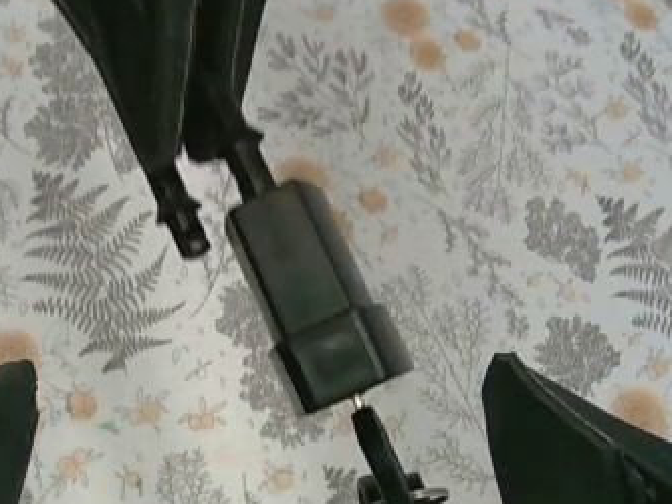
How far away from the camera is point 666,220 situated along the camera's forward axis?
0.629 meters

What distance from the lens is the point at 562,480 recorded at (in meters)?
0.113

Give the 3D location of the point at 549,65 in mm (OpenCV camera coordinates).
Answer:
(174, -152, 669)

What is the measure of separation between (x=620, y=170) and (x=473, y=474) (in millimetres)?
273

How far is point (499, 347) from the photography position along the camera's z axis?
56.0 cm

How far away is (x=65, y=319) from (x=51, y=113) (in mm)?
160

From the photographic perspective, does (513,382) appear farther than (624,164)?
No

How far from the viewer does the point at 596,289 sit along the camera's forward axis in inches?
23.35

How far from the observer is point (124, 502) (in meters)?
0.473

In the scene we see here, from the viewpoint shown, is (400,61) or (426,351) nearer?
(426,351)

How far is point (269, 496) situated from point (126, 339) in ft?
0.453

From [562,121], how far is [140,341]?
0.372 meters

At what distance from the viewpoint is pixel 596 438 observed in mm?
106

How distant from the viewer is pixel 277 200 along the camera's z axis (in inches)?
6.62

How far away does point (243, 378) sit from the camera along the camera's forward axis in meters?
0.518

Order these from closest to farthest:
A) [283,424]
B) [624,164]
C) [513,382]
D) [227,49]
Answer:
[513,382] < [227,49] < [283,424] < [624,164]

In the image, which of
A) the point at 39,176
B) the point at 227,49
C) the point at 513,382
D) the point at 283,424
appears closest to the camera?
the point at 513,382

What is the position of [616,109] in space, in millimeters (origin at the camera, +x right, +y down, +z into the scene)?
(225, -114, 663)

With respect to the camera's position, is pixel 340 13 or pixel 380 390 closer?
pixel 380 390

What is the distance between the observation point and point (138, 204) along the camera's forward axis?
0.552 metres

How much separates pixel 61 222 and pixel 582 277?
375 mm

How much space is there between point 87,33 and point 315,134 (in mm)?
419

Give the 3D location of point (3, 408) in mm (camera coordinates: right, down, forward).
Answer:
(-54, 26, 124)
